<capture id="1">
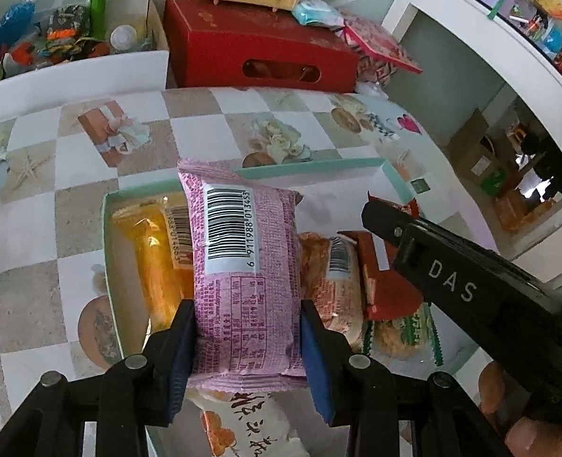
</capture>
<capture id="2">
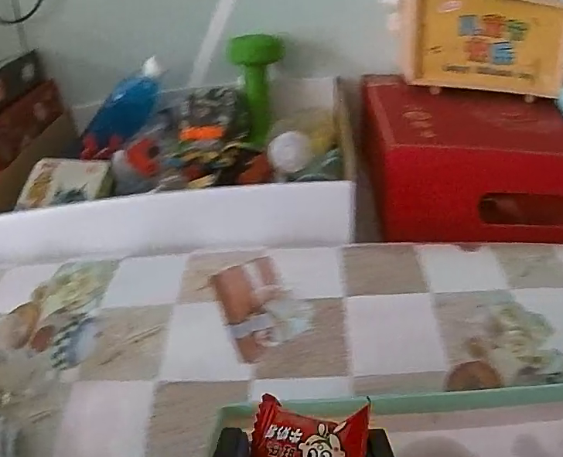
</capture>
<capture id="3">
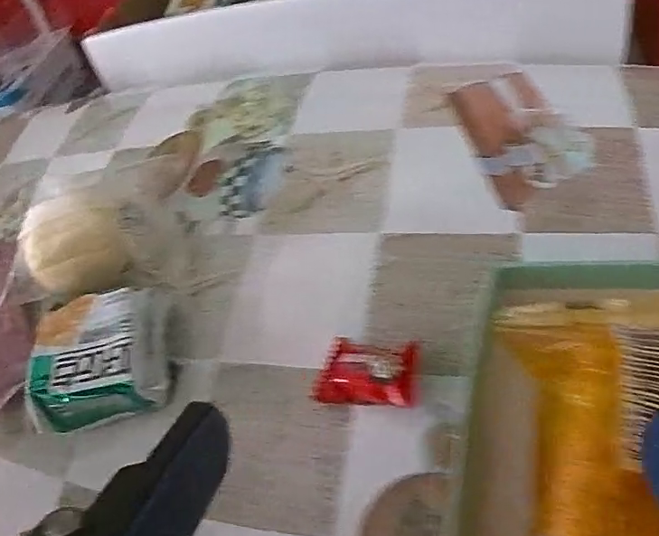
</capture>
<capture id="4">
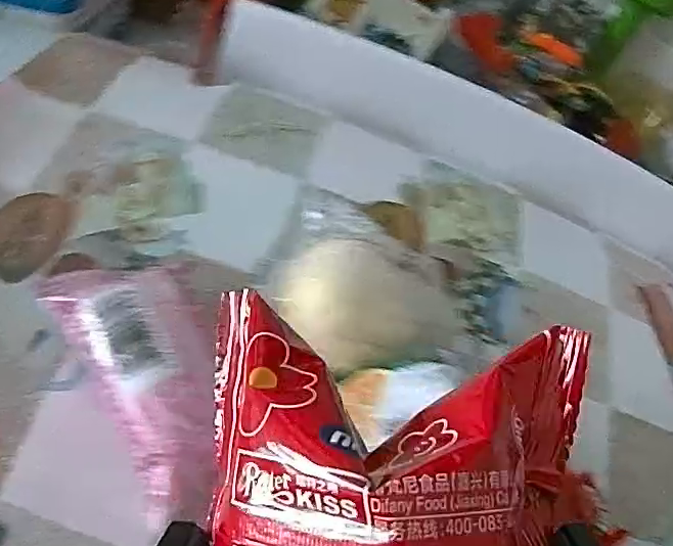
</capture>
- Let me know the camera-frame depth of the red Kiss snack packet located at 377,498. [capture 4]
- 0.088 m
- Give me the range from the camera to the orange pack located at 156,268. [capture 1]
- 0.157 m
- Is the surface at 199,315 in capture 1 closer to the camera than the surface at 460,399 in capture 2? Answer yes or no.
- yes
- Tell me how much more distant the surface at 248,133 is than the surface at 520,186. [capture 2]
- 0.208 m
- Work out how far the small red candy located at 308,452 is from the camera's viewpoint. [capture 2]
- 0.110 m
